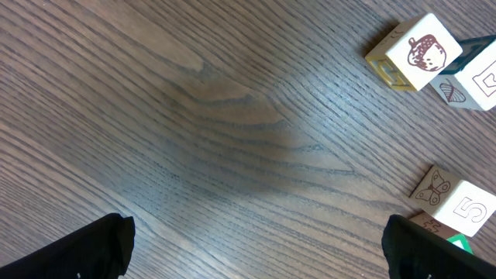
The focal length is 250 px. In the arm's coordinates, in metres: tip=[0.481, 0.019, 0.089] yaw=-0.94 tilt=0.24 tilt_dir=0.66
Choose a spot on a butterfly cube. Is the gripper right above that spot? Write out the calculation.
Butterfly cube: pixel (455, 201)
Going straight down, the gripper lands at: (249, 159)
Offset right in the image ≈ 0.132 m
Offset up in the image ≈ -0.017 m
Image right, in the arm's axes = (cos(yaw), sin(yaw)) = (cos(-0.94), sin(-0.94)) = (0.590, -0.808)
Image up, in the arm's axes = (-sin(yaw), cos(yaw)) = (0.808, 0.590)
Move = offset right · image right + offset up · image up = 0.132 · (0.590, -0.808) + (-0.017) · (0.808, 0.590) = (0.064, -0.117) m
Target = tip + move = (0.481, 0.019) + (0.064, -0.117) = (0.545, -0.098) m
Distance to move = √(0.064² + (-0.117)²) = 0.133 m
Lined up (within 0.02 m)? 0.133 ≥ 0.02, so no
